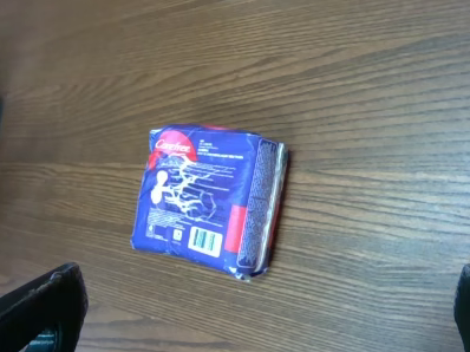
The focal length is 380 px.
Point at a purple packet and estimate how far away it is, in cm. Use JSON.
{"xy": [215, 170], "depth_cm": 33.4}
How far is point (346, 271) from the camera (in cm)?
31.9
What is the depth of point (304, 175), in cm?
35.7
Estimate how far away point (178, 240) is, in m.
0.34
